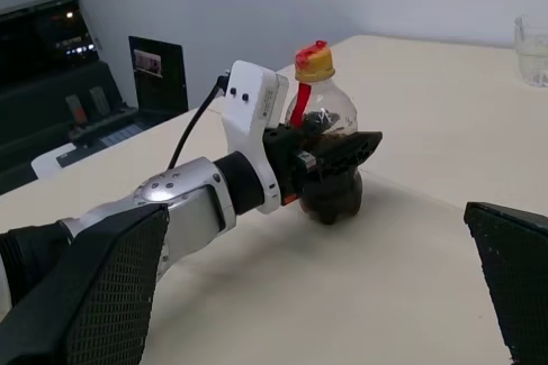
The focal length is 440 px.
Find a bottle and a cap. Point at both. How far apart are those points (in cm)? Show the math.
Bottle: pixel (321, 110), depth ≈ 35.9 cm
Cap: pixel (314, 60), depth ≈ 33.6 cm
Difference across the image ≈ 3.6 cm
Depth difference = 35.9 - 33.6 = 2.3 cm
Distance = √(difference across the image² + depth difference²) = √(3.6² + 2.3²) = 4.3 cm
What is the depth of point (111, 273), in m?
0.071
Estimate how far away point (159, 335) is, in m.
0.336
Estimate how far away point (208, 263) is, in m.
0.393
